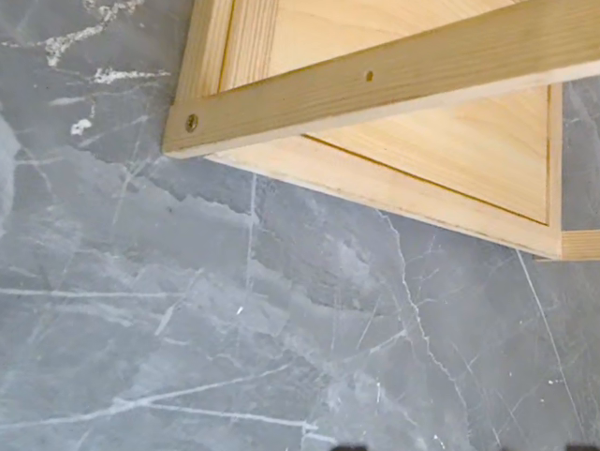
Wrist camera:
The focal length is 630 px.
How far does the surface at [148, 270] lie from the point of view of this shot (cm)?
27.0 cm
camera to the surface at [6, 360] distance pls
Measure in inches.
9.4 in
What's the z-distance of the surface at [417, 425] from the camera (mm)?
368 mm
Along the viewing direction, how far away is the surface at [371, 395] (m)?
0.346 m
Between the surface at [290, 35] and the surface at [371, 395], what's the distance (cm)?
17.9 cm
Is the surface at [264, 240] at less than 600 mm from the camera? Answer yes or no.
yes
